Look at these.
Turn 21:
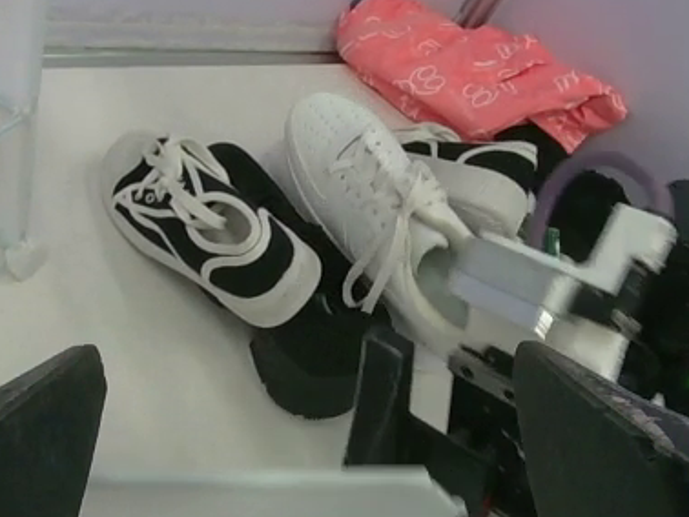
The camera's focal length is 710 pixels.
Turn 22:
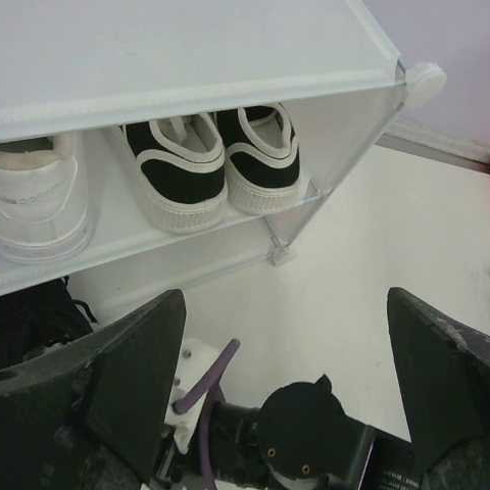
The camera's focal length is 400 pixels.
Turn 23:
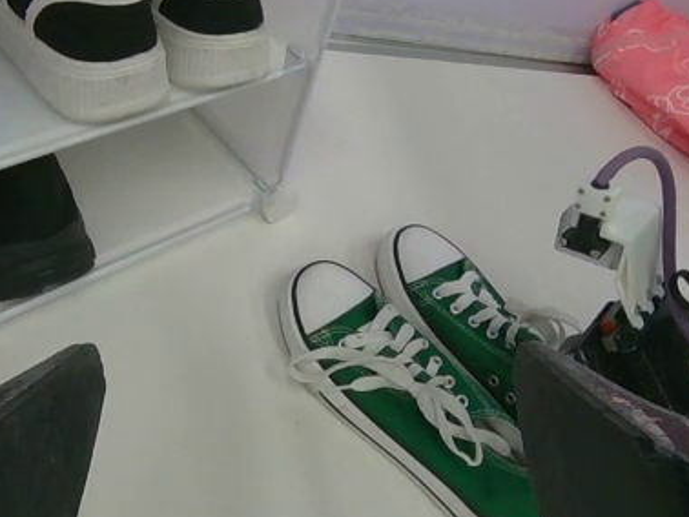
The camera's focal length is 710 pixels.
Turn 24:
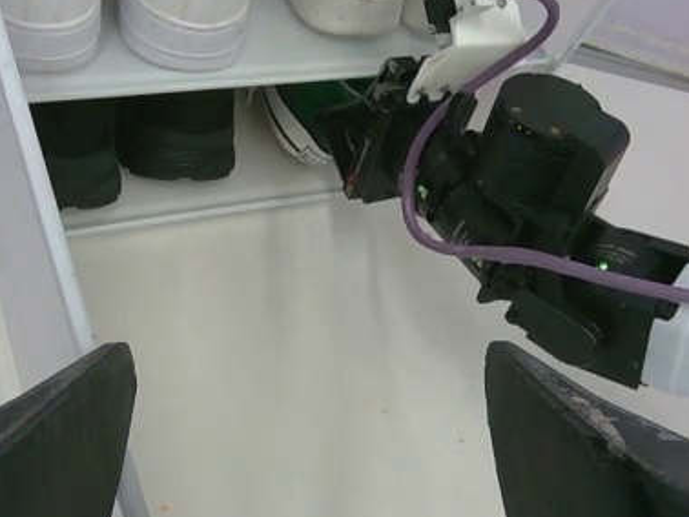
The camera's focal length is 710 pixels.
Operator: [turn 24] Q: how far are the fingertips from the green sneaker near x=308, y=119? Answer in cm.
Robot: The green sneaker near x=308, y=119 is 41.0 cm away.
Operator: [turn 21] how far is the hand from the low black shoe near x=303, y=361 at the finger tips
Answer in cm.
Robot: About 41.0 cm.
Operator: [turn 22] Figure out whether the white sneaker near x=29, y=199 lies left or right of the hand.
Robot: The answer is left.
